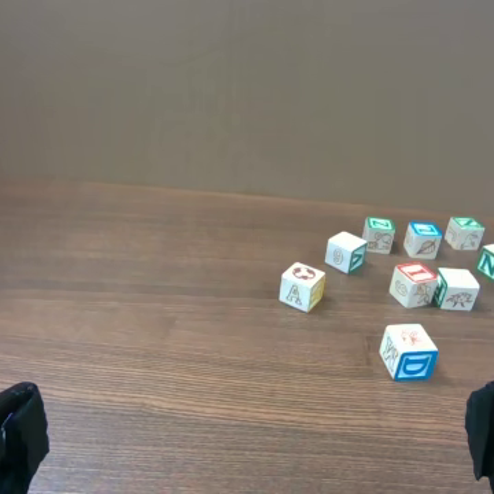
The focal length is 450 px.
**Question:** Sideways adjustment for the blue-faced cube at 423,238? Answer in millimeters.
**Answer:** right by 174

**Question:** If the end effector travels 610 mm straight along where it's pointed, does it stop short of the blue-faced cube at 423,238?
**Answer:** No.

